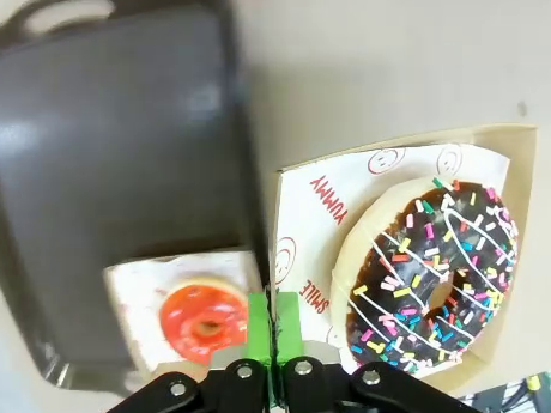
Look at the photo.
Q: How far does the camera sit from the spot at (492, 116) (cm)? No need to be exact.
A: Around 36 cm.
Q: Say whether the spot at (454, 249) is located less than 40 cm from the camera that shot this.
A: Yes.
Q: Estimate how far the spot at (454, 249) lies from the spot at (492, 116) in the physical scene. Report lengths in cm. No need to be exact.
A: Estimated: 26 cm.
Q: What's the as-the-crow-flies distance from the spot at (295, 178) to the spot at (364, 265) (cm)? No need to be exact.
A: 4 cm or so.
Q: How distant is the spot at (392, 198) from the spot at (413, 273) (cm)? No need to be exact.
A: Looks like 3 cm.
